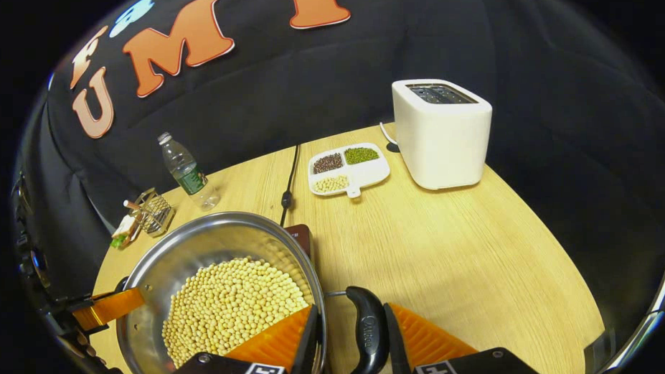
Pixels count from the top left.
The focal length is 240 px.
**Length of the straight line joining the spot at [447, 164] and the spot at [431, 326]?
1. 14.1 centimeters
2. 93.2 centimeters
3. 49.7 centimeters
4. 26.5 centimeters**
4

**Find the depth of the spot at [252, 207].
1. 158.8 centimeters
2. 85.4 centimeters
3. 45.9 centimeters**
3

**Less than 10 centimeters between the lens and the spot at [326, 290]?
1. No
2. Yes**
1

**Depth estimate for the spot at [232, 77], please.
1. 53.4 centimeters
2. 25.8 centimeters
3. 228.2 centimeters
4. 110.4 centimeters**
1

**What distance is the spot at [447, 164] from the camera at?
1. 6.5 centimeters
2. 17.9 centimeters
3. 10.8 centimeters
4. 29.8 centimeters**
4

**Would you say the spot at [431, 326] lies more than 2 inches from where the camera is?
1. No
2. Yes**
2

